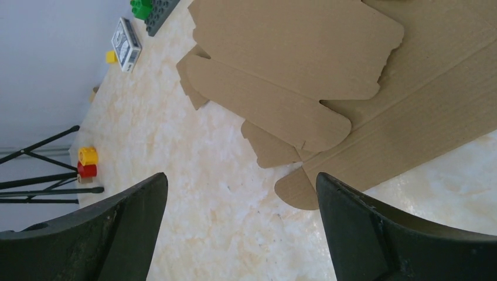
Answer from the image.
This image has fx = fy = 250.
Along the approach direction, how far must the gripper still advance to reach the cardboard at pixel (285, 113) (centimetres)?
11.2 centimetres

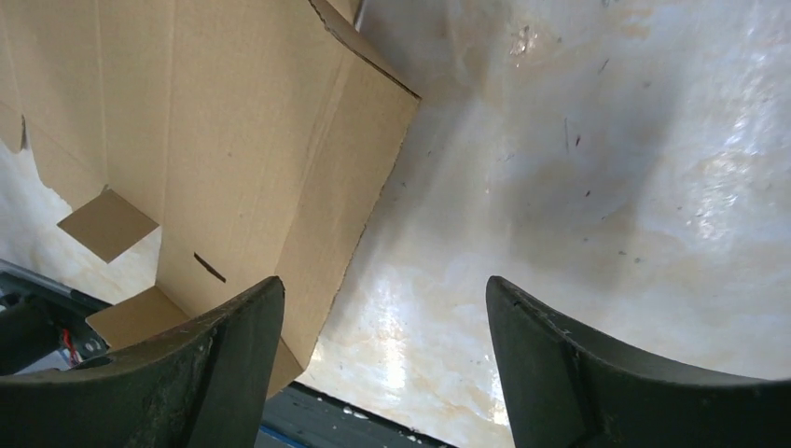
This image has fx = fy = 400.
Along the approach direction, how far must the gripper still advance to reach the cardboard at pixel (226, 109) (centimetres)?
9.0 centimetres

